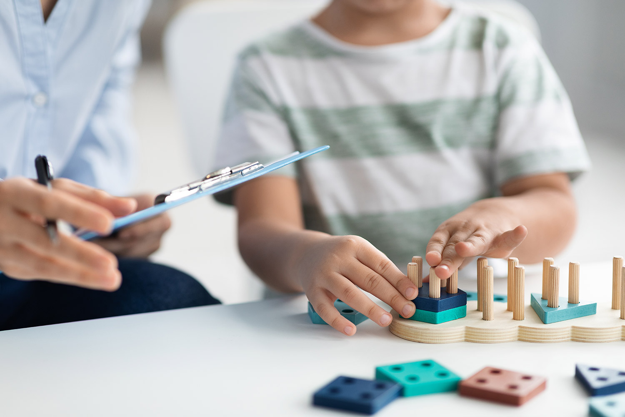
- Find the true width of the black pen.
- 1.2 cm
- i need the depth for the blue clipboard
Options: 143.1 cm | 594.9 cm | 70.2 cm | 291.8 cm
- 70.2 cm
